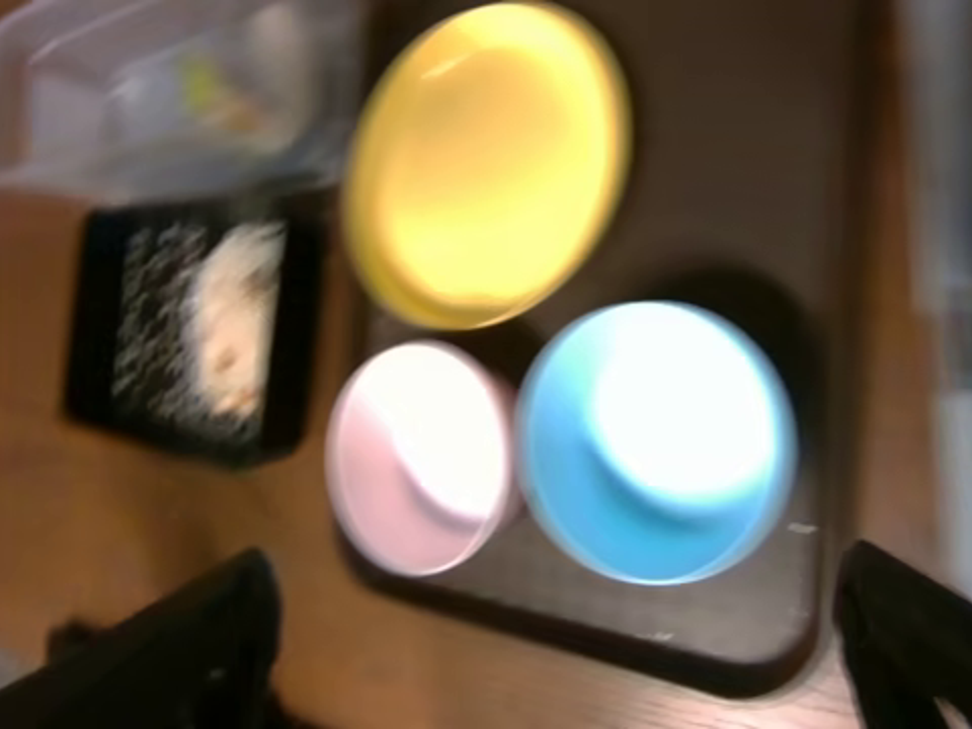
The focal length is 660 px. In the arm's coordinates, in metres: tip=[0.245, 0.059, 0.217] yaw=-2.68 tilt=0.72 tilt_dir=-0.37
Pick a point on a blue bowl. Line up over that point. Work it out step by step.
Blue bowl: at (642, 537)
Where the gripper would land: (805, 479)
Error right in the image: about -0.069 m
Error up in the image: about -0.029 m
Image right, in the arm's axes = (cos(yaw), sin(yaw)) = (cos(-2.68), sin(-2.68)) = (-0.895, -0.445)
Image up, in the arm's axes = (-sin(yaw), cos(yaw)) = (0.445, -0.895)
Move = error right * image right + error up * image up = -0.069 * (-0.895, -0.445) + (-0.029) * (0.445, -0.895) = (0.049, 0.057) m
New position = tip + move = (0.245, 0.059) + (0.049, 0.057) = (0.294, 0.116) m
Length of the move = sqrt(0.049^2 + 0.057^2) = 0.075 m
Already lined up (within 0.02 m)? 0.075 >= 0.02, so no
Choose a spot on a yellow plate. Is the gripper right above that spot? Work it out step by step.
Yellow plate: at (495, 130)
Where the gripper would land: (805, 479)
Error right in the image: about -0.165 m
Error up in the image: about 0.193 m
Image right, in the arm's axes = (cos(yaw), sin(yaw)) = (cos(-2.68), sin(-2.68)) = (-0.895, -0.445)
Image up, in the arm's axes = (-sin(yaw), cos(yaw)) = (0.445, -0.895)
Move = error right * image right + error up * image up = -0.165 * (-0.895, -0.445) + 0.193 * (0.445, -0.895) = (0.234, -0.099) m
New position = tip + move = (0.245, 0.059) + (0.234, -0.099) = (0.479, -0.040) m
Length of the move = sqrt(0.234^2 + (-0.099)^2) = 0.254 m
Lined up (within 0.02 m)? 0.254 >= 0.02, so no
